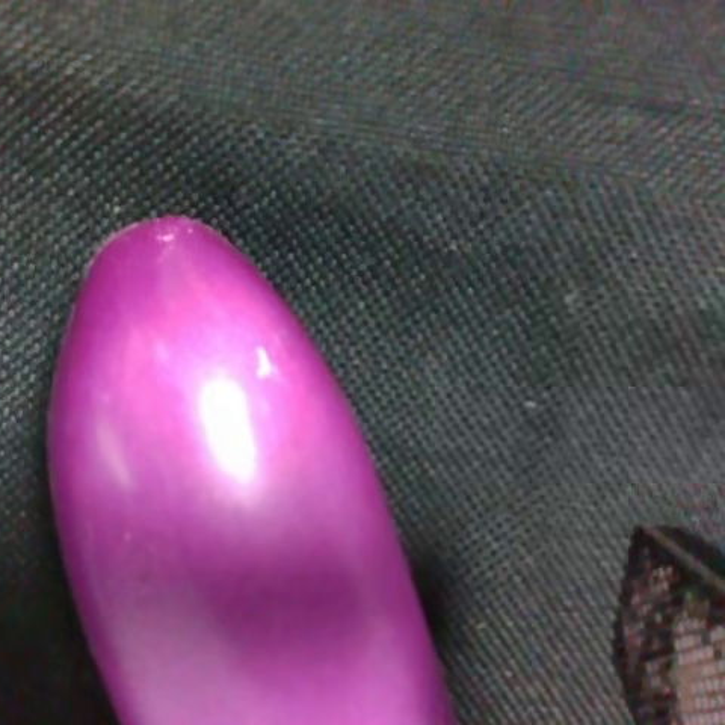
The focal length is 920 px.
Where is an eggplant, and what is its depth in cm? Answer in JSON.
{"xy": [228, 514], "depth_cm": 12.0}
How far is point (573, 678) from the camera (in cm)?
17.6
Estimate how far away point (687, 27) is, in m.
0.152
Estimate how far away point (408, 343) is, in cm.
16.1
